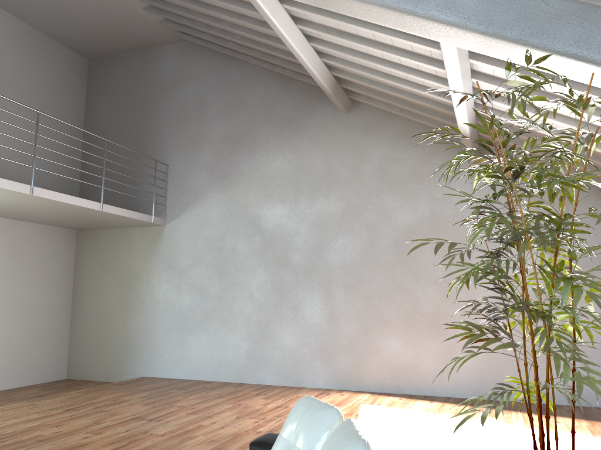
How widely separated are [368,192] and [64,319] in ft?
18.9

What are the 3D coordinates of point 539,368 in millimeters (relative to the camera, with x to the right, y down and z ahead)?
(3008, 1809, 6561)

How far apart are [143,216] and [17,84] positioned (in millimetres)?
2987

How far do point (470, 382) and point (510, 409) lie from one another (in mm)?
754

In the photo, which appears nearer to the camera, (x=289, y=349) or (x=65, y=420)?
(x=65, y=420)

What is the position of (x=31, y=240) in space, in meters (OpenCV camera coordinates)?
(-4.41, 0.26, 8.55)

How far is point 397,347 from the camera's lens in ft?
23.6

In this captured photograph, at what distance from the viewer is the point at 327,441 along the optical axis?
2.03m

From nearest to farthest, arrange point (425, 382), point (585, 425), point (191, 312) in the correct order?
point (585, 425), point (425, 382), point (191, 312)

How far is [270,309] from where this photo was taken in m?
7.94

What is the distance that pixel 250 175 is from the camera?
8.38 metres

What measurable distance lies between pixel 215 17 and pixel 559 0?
17.4 feet

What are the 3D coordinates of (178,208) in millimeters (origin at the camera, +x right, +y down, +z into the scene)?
(-2063, -272, 8773)

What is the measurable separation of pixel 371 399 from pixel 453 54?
4442 millimetres

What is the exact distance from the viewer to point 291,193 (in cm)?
808

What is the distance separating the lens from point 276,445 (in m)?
2.47

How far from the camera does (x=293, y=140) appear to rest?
820 centimetres

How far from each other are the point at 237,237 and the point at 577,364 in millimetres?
5034

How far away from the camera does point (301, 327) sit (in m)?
7.73

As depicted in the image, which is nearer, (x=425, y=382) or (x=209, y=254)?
(x=425, y=382)

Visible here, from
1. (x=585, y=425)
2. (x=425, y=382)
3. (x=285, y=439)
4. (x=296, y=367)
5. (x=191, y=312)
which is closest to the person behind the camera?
(x=285, y=439)

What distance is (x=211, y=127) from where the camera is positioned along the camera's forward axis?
28.8 ft

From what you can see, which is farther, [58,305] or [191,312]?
[58,305]
